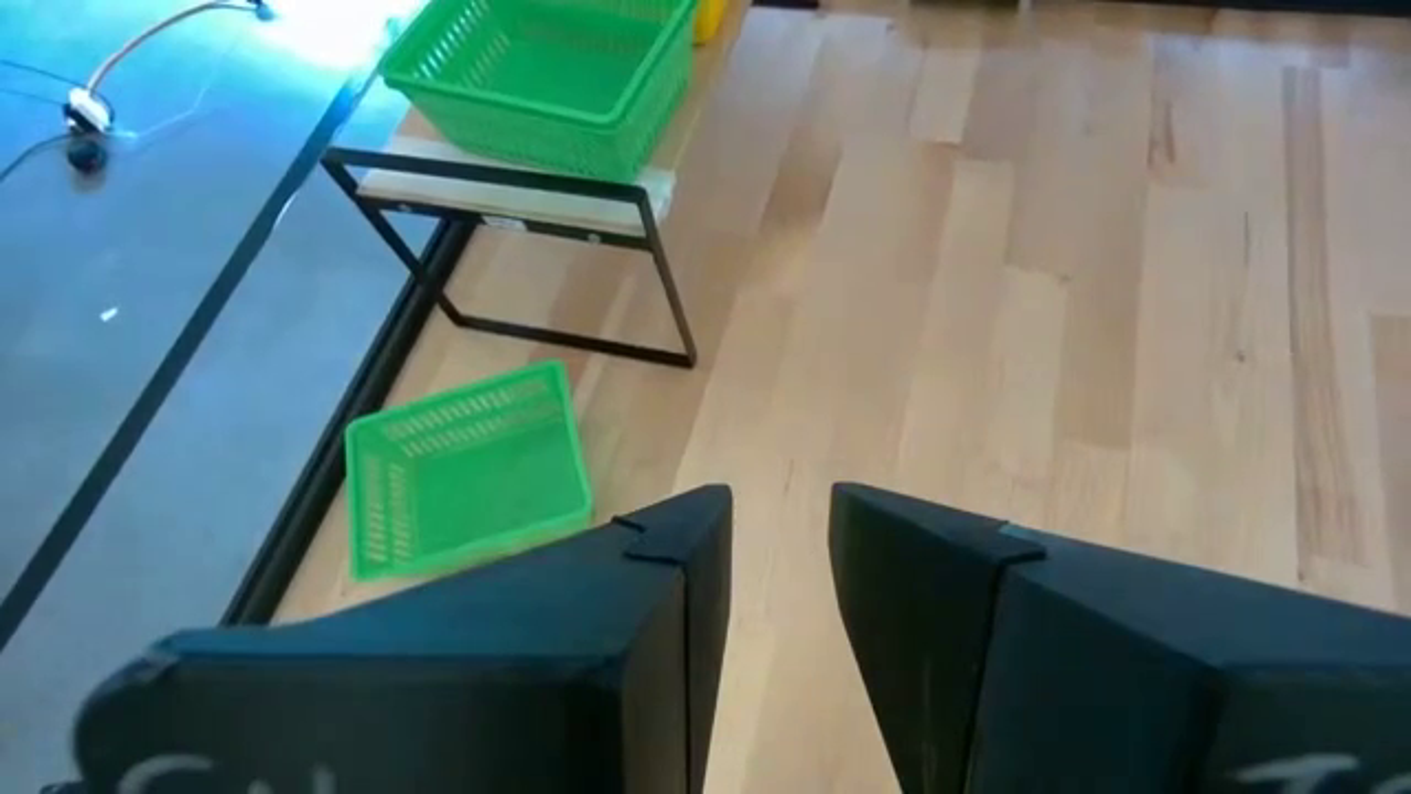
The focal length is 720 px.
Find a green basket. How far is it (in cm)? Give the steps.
Position in the image: (468, 473)
Edge pixels: (350, 512), (578, 442)
Size in the image = sqrt((578 - 350)^2 + (512 - 442)^2) = 239 px
Real size ≈ 15.5 cm
Depth = focal length * real size / size in the image = 720 * 15.5 / 239 = 46.7 cm
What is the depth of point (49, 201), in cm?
214.1
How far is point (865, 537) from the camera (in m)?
0.088
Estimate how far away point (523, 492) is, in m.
0.502
